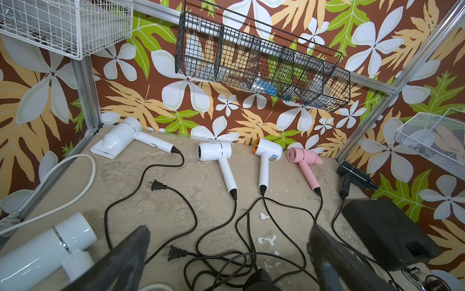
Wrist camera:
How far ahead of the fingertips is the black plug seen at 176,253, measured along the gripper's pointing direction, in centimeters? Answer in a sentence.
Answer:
Along the gripper's pointing direction, the black plug seen at 176,253 lies ahead of the fingertips by 15.5 centimeters.
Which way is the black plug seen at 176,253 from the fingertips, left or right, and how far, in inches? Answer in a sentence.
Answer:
The sideways correction needed to align the end effector with the black plug seen at 176,253 is 4.6 inches to the left.
